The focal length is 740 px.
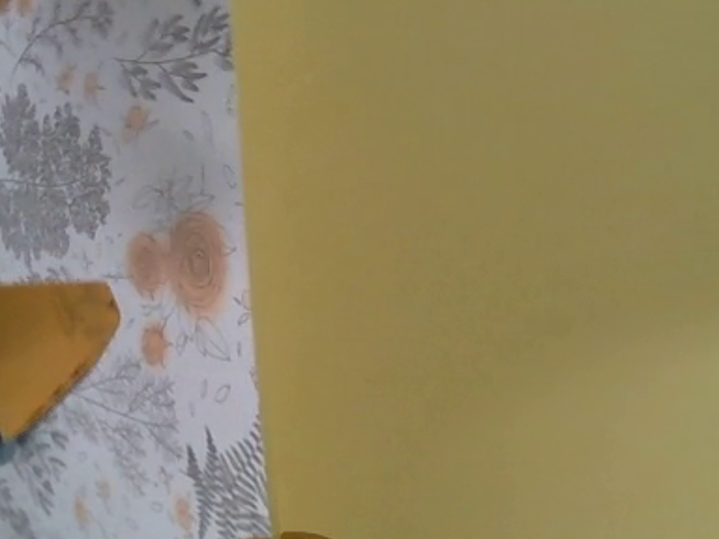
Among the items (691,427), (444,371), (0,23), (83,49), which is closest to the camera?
(691,427)

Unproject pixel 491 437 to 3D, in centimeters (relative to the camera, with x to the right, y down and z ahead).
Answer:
(3.4, 4.4, 19.7)

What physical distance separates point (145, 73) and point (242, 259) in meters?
0.106

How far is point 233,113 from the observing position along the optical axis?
0.288 m

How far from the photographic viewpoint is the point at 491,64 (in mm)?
197

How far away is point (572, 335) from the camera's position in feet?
0.621

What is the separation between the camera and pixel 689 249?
0.177 metres

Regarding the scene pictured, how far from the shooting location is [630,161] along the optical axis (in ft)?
0.600

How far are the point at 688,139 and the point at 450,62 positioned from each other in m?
0.061

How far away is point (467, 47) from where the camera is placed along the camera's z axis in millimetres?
199

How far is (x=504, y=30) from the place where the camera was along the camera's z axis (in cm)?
19.6

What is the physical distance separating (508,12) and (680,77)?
0.045 m

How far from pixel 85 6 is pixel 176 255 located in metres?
0.142

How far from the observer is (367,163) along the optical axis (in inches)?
8.19

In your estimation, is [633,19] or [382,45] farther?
[382,45]

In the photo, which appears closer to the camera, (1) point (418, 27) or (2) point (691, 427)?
(2) point (691, 427)

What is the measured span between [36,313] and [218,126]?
4.15 inches

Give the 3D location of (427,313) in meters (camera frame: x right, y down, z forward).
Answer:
(0.018, 0.012, 0.202)

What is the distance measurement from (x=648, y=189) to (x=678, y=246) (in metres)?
0.015

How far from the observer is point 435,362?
0.661 feet

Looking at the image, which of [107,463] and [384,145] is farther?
[107,463]

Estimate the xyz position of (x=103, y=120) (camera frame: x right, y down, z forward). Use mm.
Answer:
(-127, -74, 358)

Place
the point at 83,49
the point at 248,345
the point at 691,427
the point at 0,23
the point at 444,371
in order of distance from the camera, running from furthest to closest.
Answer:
the point at 0,23 → the point at 83,49 → the point at 248,345 → the point at 444,371 → the point at 691,427
